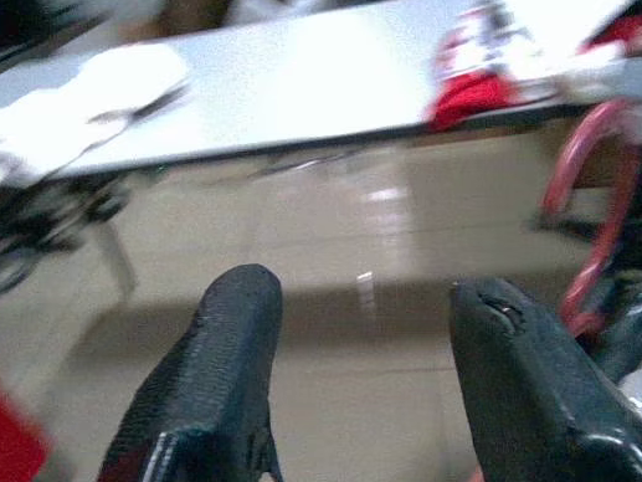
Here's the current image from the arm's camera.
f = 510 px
So how far is point (222, 362) from point (540, 319)? -> The actual distance between point (222, 362) and point (540, 319) is close to 1.9 in.
Of point (76, 131) and point (334, 19), which is a longer way from the camera? -> Between point (76, 131) and point (334, 19), the one lying at greater depth is point (334, 19).
Depth to point (540, 319), please. -> The camera is separated from point (540, 319) by 2.9 in.
Estimate the distance between the camera and point (140, 401). -> From where the picture was taken, point (140, 401) is about 2.4 in away.
Tell me whether point (465, 329) is closer to the camera than point (222, 362). Answer yes or no. -> No
